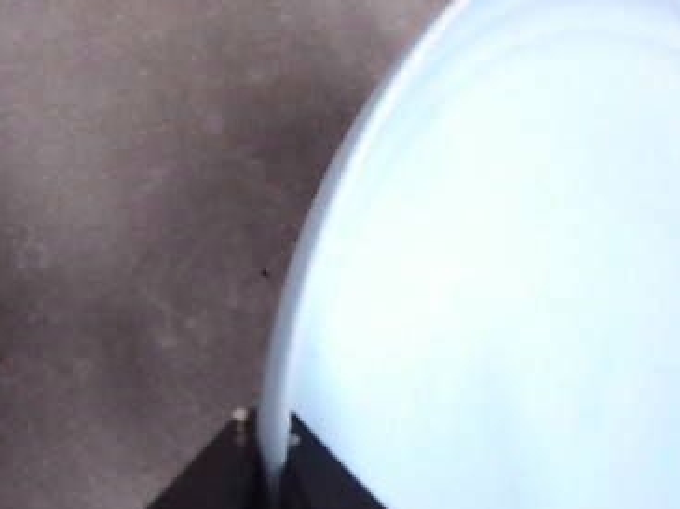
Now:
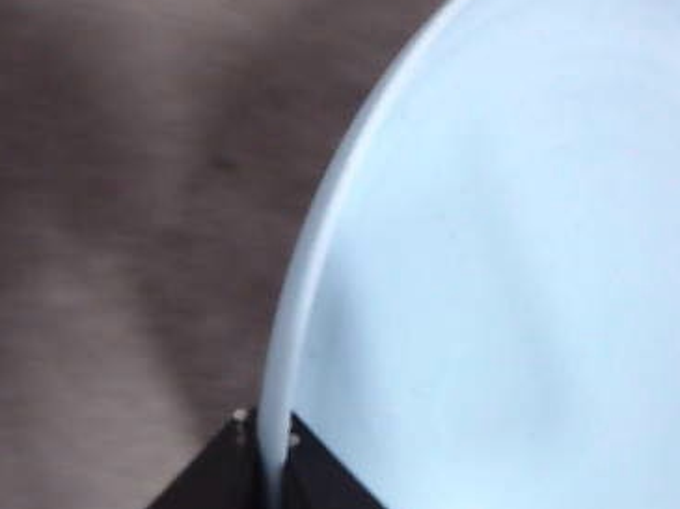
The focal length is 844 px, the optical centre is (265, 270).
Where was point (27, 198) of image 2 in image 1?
[147, 282]
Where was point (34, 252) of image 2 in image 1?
[150, 314]
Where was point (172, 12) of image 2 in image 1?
[238, 182]
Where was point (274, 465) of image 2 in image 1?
on the gripper
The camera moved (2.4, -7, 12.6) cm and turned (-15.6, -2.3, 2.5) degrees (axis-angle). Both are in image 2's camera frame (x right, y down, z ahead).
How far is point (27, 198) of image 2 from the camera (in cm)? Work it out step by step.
Match in image 1: (147, 282)
Lens distortion: small
Corrected for the turn = (147, 282) rotated by (15.6, 2.3, -2.5) degrees = (174, 52)
Parallax in x = 174 - 27 = 147 px
Pixels from centre = 174 - 265 = -91 px
Depth = (focal length · move right - pixels from centre · move ahead) / parallax = (844 · 2.4 - (-91) · 12.6) / 147 = (2025.6 - (-1146.6)) / 147 = 3172.2 / 147 = 21.6 cm
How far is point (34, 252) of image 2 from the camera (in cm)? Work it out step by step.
Match in image 1: (150, 314)
Lens distortion: small
Corrected for the turn = (150, 314) rotated by (15.6, 2.3, -2.5) degrees = (179, 86)
Parallax in y = 86 - 252 = -166 px
Pixels from centre = 86 - 270 = -184 px
Depth = (focal length · move down - pixels from centre · move ahead) / parallax = (844 · (-7) - (-184) · 12.6) / (-166) = (-5908 - (-2318.4)) / (-166) = -3589.6 / (-166) = 21.6 cm
